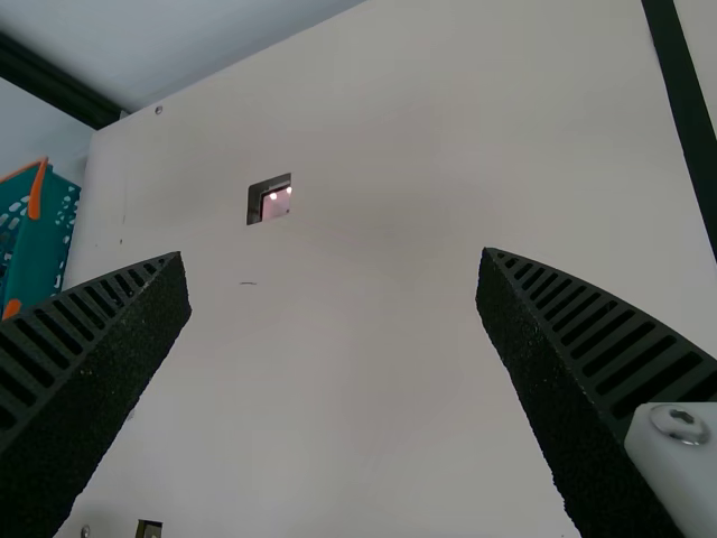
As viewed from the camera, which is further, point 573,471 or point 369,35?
point 369,35

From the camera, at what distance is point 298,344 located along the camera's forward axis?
0.431 meters

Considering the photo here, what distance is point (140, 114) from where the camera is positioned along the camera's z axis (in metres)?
0.679

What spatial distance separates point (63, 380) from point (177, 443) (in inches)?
18.10

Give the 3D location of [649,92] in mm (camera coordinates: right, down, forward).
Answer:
(225, -137, 338)

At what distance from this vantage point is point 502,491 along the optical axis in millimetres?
317

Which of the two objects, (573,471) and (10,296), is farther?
(10,296)

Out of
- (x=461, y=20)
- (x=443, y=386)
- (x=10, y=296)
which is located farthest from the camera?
(x=10, y=296)

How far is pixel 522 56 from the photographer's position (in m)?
0.396

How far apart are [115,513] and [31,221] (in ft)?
1.413

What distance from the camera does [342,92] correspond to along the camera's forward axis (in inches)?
19.24

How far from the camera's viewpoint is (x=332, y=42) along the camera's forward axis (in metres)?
0.517

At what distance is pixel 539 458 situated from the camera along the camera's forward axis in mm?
311

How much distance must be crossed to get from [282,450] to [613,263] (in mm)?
323

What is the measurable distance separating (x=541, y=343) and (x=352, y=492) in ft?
1.117

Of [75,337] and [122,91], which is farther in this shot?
[122,91]

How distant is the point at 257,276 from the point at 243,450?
0.176m

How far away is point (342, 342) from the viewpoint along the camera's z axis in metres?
0.409

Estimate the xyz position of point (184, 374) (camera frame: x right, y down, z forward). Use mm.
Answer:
(-197, 120, 492)

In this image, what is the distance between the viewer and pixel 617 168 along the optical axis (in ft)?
1.100

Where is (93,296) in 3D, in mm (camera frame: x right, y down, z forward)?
(-56, 6, 93)

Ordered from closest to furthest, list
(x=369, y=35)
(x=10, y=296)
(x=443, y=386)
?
(x=443, y=386)
(x=369, y=35)
(x=10, y=296)

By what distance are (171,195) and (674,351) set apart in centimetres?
61.0
